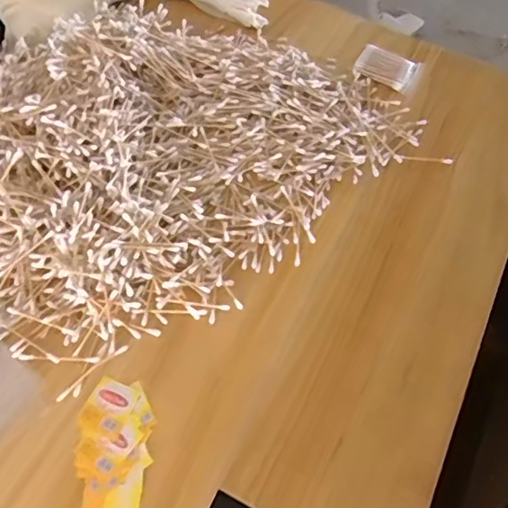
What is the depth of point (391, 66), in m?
0.758
